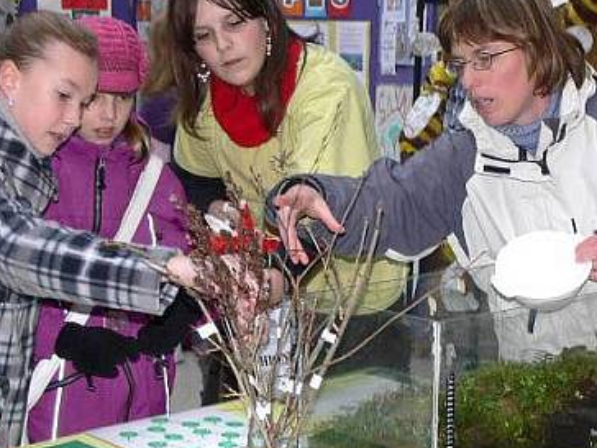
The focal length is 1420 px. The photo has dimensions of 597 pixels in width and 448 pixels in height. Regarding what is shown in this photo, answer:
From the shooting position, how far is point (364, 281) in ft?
6.81

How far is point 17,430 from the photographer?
8.25 feet

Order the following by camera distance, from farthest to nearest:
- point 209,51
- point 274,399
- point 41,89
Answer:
1. point 209,51
2. point 41,89
3. point 274,399

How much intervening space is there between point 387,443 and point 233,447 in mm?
423

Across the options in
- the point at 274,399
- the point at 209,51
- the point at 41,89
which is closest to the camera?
the point at 274,399

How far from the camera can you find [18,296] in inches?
95.4

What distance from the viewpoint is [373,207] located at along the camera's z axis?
8.70 feet

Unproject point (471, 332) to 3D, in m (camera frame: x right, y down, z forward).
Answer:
(0.25, 0.16, 2.07)

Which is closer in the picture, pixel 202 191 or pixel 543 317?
pixel 543 317

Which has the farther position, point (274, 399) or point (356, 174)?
point (356, 174)

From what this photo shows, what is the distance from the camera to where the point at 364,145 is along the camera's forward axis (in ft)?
9.68

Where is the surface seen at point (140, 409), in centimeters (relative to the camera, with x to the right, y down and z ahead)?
(-31, 36, 278)

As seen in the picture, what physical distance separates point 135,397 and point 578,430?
910 mm

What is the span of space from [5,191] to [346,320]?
2.21ft

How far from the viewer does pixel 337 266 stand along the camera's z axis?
2.67 m

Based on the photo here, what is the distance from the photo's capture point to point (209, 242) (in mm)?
1923

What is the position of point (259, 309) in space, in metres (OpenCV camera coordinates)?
(-0.05, 0.12, 1.93)

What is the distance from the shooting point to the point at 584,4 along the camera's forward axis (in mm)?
4474

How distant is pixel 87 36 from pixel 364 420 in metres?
0.84

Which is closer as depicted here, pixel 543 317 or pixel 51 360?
pixel 543 317

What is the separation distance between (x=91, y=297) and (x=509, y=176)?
80 cm

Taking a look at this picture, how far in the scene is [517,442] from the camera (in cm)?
217

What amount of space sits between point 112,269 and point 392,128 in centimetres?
382
